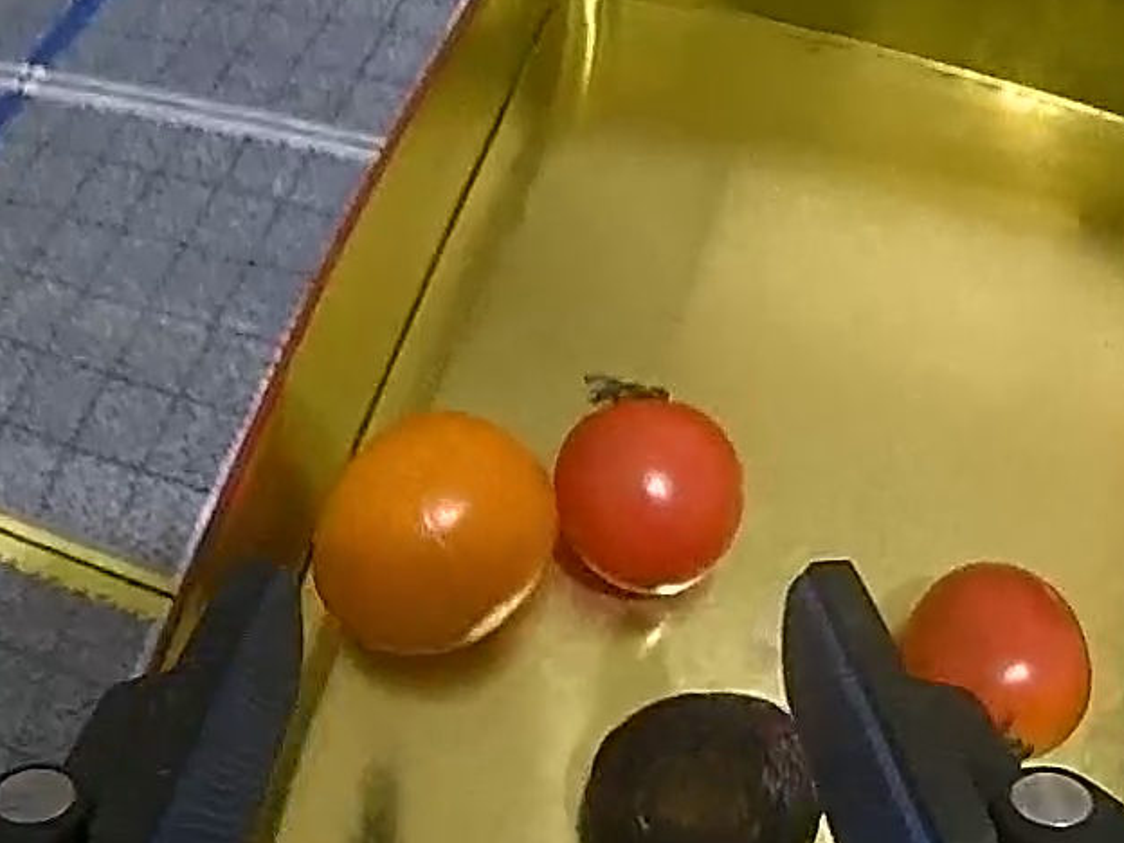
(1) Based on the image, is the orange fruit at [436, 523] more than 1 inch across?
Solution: yes
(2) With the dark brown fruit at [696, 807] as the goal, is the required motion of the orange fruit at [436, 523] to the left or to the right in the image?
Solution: right
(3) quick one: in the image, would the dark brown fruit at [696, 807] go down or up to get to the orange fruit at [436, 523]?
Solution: up
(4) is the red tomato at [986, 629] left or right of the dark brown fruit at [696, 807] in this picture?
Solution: right
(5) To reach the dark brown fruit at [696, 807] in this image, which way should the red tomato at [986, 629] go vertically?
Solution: down
